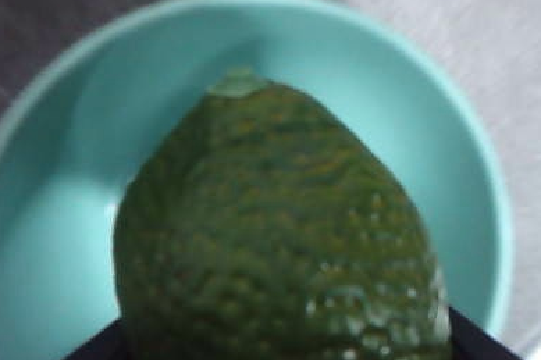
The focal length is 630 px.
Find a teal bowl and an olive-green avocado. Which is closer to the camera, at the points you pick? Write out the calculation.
Teal bowl: pixel (61, 156), depth ≈ 15.5 cm
Olive-green avocado: pixel (280, 281), depth ≈ 7.8 cm
Compare the depths: 7.8 < 15.5
Answer: olive-green avocado
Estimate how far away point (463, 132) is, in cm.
14.8
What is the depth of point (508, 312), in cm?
21.6
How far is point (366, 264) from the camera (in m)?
0.081
